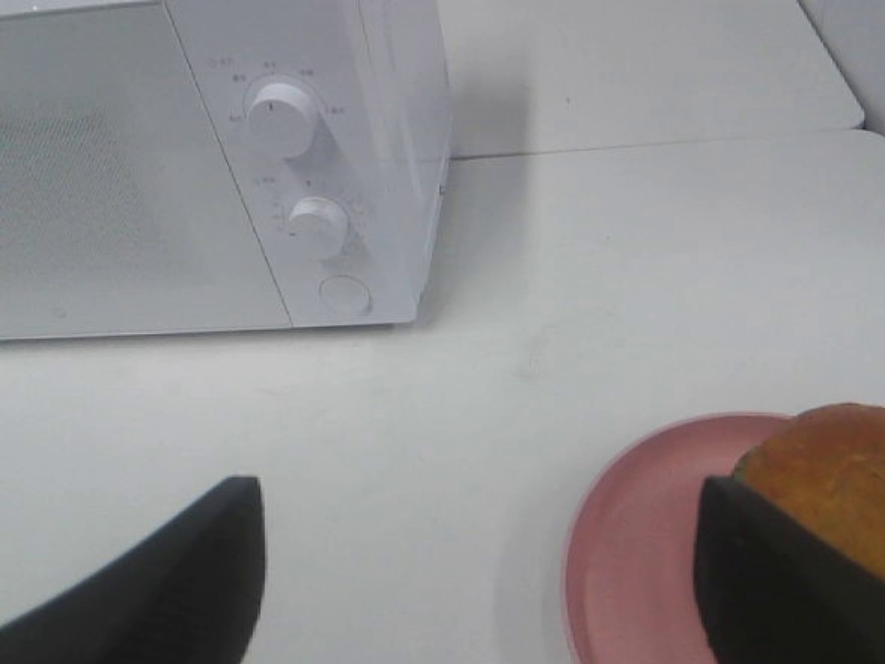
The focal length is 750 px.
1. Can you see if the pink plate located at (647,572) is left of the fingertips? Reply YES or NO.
NO
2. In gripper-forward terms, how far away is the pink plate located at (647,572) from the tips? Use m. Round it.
0.21
